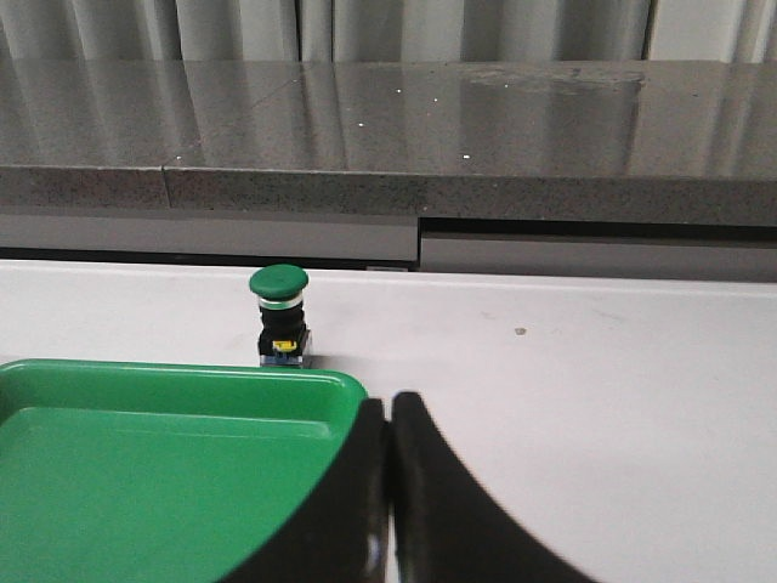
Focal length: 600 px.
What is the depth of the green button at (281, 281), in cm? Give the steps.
Real size ≈ 3.7 cm
Opposite edges: (251, 287), (308, 276)
Apparent size = √((308 − 251)² + (287 − 276)²) = 58 px
Distance = focal length × real size / apparent size = 600 × 3.7 / 58 = 38.3 cm
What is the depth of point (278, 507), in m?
0.318
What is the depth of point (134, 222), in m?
0.570
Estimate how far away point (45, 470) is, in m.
0.345
